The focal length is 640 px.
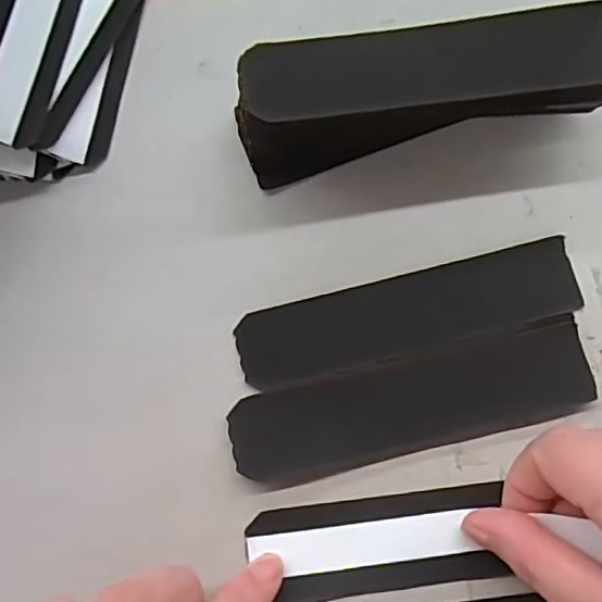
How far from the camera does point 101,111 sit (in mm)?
272

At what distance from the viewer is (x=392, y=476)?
0.246 metres

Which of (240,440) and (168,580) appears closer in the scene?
(168,580)

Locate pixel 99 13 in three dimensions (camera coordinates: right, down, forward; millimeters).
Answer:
(-87, -124, 275)

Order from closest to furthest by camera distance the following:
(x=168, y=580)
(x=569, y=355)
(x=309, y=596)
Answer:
1. (x=168, y=580)
2. (x=309, y=596)
3. (x=569, y=355)

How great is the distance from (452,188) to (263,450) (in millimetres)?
135

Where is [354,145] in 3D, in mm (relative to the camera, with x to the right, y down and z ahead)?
(22, -63, 257)

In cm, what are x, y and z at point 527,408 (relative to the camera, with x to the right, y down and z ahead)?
(9.0, 4.2, 25.3)

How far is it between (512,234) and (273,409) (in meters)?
0.123

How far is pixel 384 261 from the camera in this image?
26.5 centimetres

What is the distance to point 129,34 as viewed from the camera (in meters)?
0.283

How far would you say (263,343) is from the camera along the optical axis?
0.836ft

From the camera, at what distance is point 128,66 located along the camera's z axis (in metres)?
0.280

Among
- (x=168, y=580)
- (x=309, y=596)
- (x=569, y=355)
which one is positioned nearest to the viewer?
(x=168, y=580)

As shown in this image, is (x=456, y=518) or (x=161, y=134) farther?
(x=161, y=134)

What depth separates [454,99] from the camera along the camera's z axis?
24.6cm

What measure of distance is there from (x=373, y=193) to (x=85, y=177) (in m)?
0.121

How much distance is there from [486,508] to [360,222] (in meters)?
0.122

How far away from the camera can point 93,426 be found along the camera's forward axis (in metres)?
0.260

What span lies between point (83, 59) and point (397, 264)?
158 millimetres

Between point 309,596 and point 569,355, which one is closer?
point 309,596

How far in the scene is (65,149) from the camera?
26.2cm

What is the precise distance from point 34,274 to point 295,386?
0.119 m
